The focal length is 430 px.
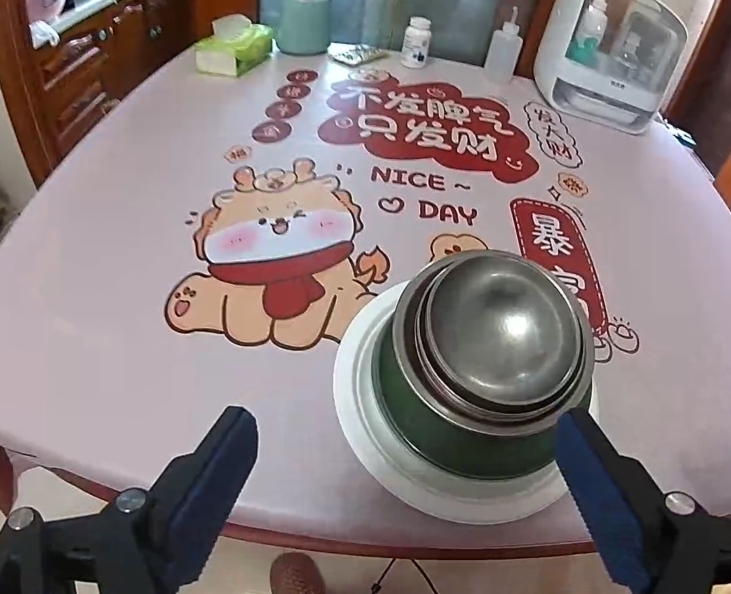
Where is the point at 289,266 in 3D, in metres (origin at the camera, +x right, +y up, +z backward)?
(-0.074, 0.029, -0.417)

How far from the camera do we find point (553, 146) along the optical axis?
2.079 ft

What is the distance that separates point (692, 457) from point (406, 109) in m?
0.622

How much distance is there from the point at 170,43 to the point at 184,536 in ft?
7.909

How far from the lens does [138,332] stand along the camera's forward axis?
0.355m

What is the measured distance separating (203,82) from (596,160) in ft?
2.282

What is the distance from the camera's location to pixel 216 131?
55.9cm

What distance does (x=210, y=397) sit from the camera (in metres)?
0.326

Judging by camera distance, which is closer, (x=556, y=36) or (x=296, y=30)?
(x=556, y=36)

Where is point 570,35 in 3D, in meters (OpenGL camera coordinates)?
(0.357, 0.472, -0.603)

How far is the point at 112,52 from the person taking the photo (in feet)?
4.471

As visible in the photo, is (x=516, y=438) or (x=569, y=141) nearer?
(x=516, y=438)

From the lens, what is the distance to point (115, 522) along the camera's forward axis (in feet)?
0.213

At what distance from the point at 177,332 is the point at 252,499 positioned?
0.162m

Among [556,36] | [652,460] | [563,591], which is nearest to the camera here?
[652,460]

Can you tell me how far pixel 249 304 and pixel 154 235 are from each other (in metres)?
0.150

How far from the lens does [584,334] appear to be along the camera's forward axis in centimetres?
28.8

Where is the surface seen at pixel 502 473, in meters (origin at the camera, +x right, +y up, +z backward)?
(0.095, -0.125, -0.276)

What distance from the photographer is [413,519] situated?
0.283 meters

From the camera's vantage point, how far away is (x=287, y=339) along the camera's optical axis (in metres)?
0.367

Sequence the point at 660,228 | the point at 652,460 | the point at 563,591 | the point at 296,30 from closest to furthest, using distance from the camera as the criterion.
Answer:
the point at 652,460 → the point at 660,228 → the point at 296,30 → the point at 563,591

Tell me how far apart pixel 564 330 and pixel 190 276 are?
33.5 cm
